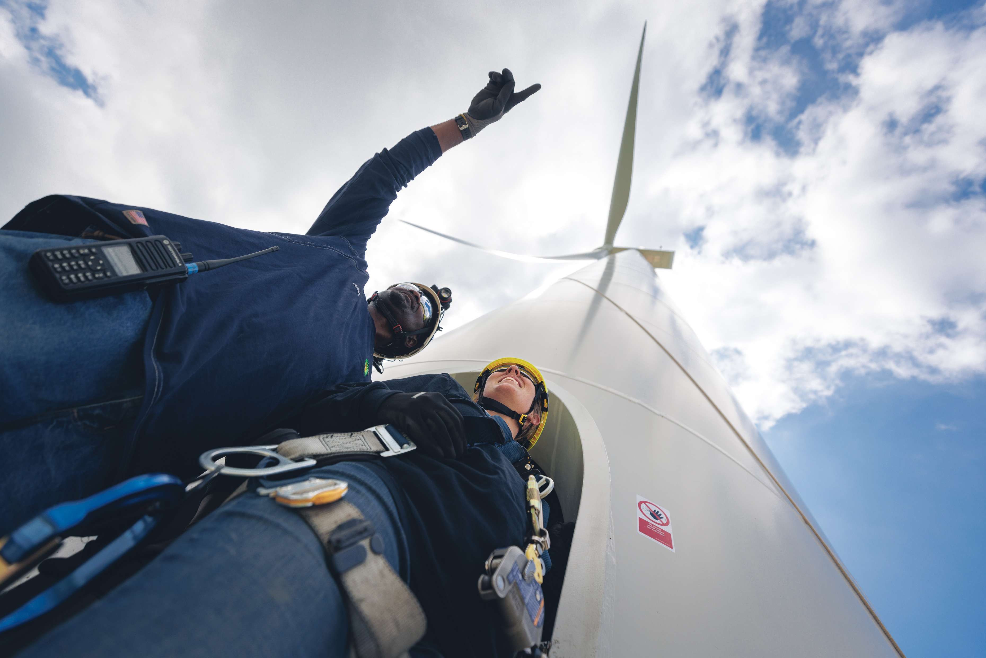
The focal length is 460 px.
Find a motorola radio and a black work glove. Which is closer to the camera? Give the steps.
Motorola radio: at (117, 267), depth ≈ 49.4 cm
Black work glove: at (426, 422), depth ≈ 64.1 cm
Depths: 49.4 < 64.1
Answer: motorola radio
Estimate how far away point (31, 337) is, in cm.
44.7
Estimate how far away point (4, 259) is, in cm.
45.3
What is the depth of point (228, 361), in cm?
59.7
